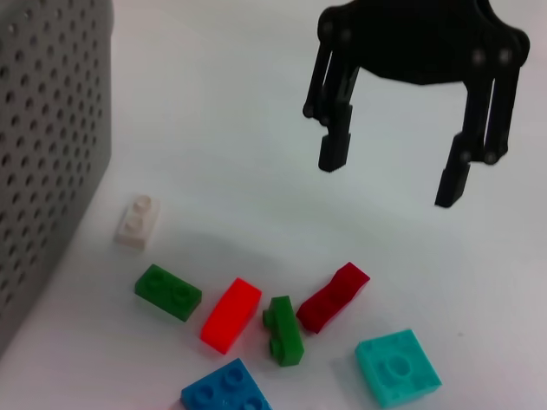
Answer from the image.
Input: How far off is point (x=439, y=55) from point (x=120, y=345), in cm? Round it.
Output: Roughly 19 centimetres.
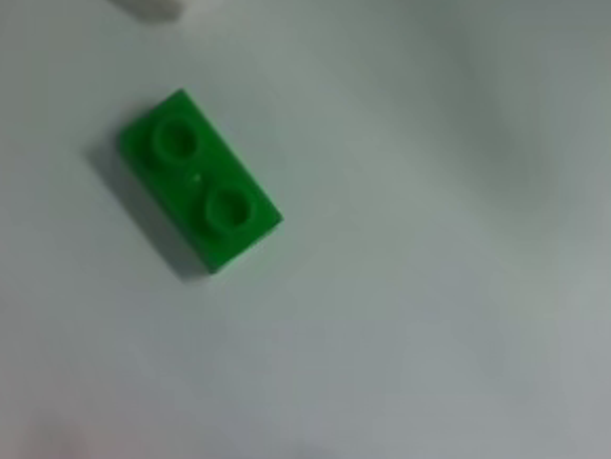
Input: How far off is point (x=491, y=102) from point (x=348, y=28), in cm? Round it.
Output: Roughly 3 centimetres.
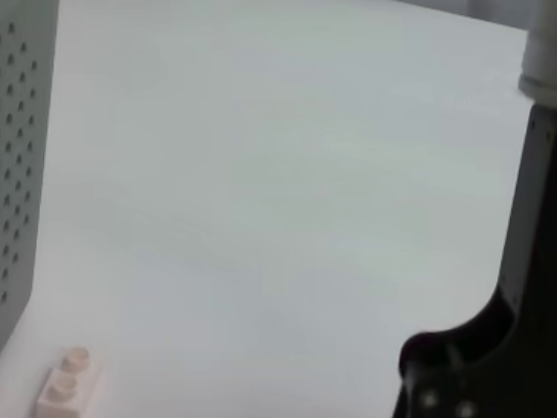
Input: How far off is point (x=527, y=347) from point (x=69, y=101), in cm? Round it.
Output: Roughly 37 centimetres.
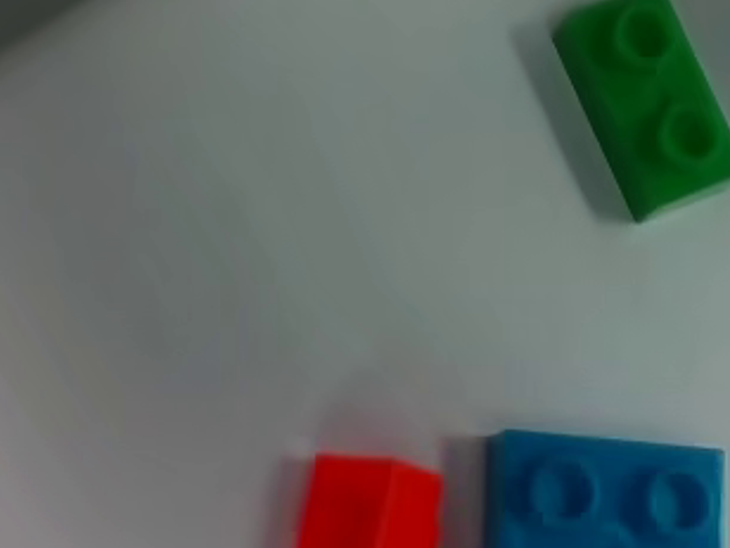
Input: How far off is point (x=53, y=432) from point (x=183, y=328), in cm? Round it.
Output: Roughly 2 centimetres.
